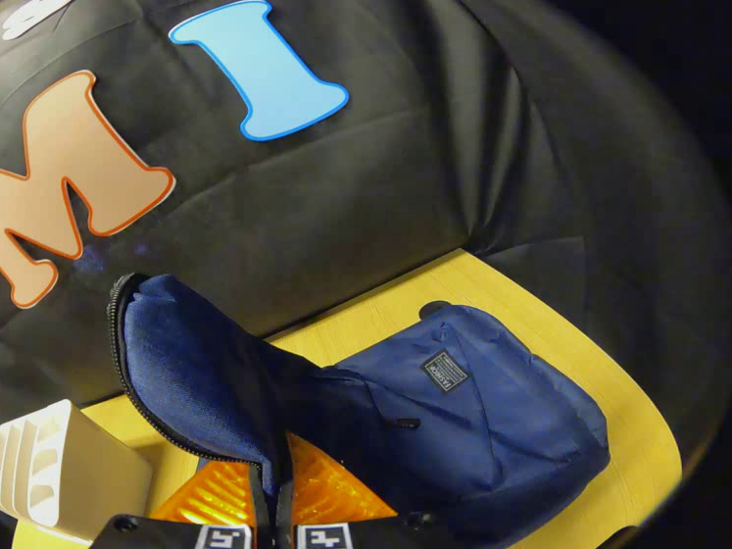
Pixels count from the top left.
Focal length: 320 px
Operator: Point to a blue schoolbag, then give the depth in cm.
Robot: <481, 416>, 23.5 cm
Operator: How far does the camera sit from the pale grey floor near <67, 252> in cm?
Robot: Not in frame.
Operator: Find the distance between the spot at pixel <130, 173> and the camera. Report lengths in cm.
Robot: 31.3 cm.
